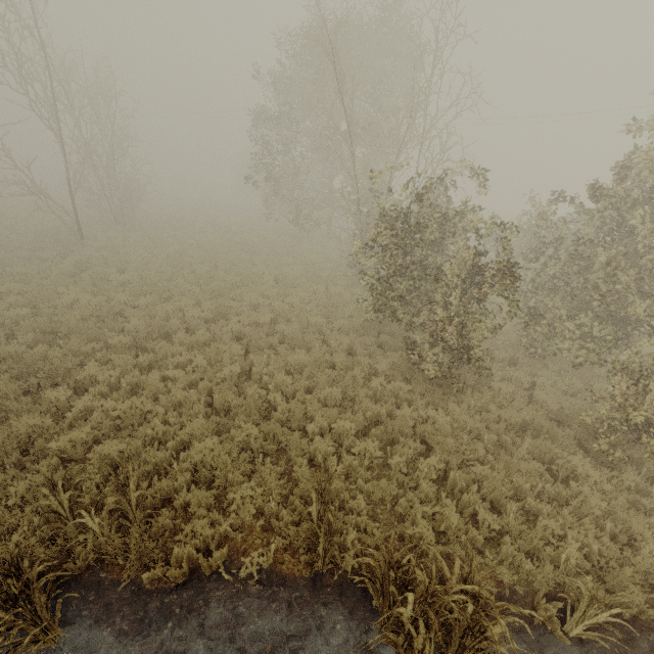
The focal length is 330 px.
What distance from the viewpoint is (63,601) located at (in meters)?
4.23

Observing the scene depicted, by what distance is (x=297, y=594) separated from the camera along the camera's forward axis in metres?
4.47

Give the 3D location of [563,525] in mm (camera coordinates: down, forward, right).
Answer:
(3231, 5316, 3846)

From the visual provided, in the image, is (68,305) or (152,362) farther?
(68,305)

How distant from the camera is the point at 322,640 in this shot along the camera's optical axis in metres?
4.08

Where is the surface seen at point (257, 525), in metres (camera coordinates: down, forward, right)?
(3.18, 5.23, -1.12)

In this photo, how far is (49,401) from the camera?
6.90 metres

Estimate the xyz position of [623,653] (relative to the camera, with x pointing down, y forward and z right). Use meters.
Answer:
(4.12, 4.12, 3.74)

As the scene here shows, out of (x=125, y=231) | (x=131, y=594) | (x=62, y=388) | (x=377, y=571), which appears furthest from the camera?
(x=125, y=231)

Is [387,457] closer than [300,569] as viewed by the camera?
No

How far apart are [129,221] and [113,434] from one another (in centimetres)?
2534

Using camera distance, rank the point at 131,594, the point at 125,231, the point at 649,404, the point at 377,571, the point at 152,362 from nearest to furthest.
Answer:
the point at 377,571
the point at 131,594
the point at 649,404
the point at 152,362
the point at 125,231

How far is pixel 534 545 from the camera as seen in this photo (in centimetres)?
489

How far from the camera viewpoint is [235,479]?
563 cm

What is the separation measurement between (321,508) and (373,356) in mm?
5734

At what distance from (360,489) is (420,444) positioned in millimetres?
1856

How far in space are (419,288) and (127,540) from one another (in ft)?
27.9

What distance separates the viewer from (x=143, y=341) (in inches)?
372

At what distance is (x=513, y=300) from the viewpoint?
22.9 ft

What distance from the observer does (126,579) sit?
428 cm

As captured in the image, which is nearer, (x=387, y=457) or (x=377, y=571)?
(x=377, y=571)

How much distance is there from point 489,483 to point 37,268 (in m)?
18.9

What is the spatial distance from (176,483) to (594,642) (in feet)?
20.5
